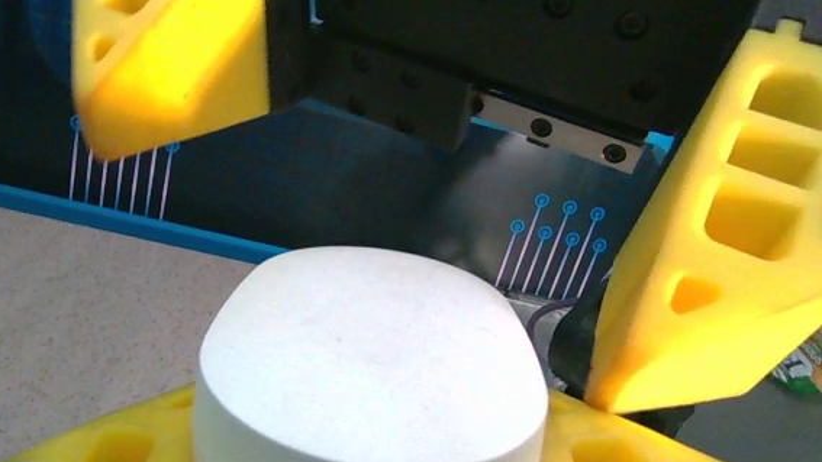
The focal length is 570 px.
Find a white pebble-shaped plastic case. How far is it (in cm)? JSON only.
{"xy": [373, 401], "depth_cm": 5.4}
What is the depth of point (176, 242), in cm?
66.3
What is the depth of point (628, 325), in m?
0.074
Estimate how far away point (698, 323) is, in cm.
7.1
